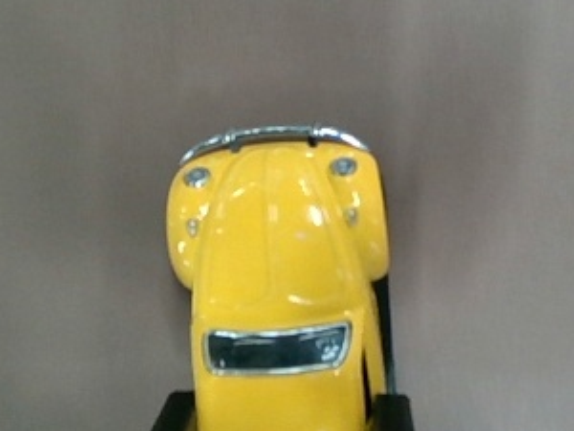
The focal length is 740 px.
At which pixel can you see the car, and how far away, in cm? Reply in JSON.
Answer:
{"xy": [280, 338], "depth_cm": 13.8}

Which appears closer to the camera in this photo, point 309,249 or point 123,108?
point 309,249

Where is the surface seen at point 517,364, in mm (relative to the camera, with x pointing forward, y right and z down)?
(172, 54, 35)

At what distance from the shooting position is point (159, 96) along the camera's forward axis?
0.167 m

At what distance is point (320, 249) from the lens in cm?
13.8

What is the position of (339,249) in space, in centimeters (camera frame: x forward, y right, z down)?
(13.9, 1.0, 0.6)

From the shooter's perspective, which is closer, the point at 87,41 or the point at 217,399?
the point at 217,399

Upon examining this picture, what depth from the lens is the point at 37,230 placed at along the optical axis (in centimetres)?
17.7

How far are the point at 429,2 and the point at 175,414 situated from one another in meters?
0.100

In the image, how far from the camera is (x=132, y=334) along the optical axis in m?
0.180

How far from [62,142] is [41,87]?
1.3cm

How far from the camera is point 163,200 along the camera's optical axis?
17.2 centimetres

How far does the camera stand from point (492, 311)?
0.169 m

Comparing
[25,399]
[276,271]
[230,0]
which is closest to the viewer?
[276,271]

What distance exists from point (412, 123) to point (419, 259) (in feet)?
0.102

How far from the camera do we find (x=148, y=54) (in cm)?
16.5

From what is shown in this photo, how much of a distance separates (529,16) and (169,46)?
0.079m

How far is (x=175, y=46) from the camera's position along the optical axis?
16.4cm
